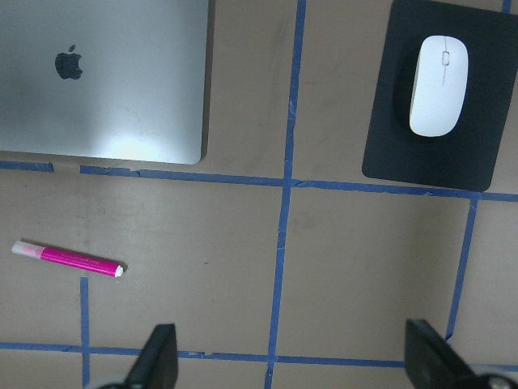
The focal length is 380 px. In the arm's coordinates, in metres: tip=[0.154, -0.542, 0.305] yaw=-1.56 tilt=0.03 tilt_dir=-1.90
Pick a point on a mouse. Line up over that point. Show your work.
Mouse: pixel (441, 69)
Spot straight below the gripper: (264, 211)
Offset right in the picture ≈ 0.200 m
Offset up in the picture ≈ 0.162 m
Picture right, in the arm's axes = (cos(yaw), sin(yaw)) = (cos(-1.56), sin(-1.56)) = (0.011, -1.000)
Picture up, in the arm's axes = (-sin(yaw), cos(yaw)) = (1.000, 0.011)
Move = offset right × picture right + offset up × picture up = 0.200 × (0.011, -1.000) + 0.162 × (1.000, 0.011) = (0.164, -0.198) m
Goal = tip + move = (0.154, -0.542) + (0.164, -0.198) = (0.318, -0.740) m
Distance to move = √(0.164² + (-0.198)²) = 0.257 m
Already lined up (within 0.02 m)? 0.257 ≥ 0.02, so no
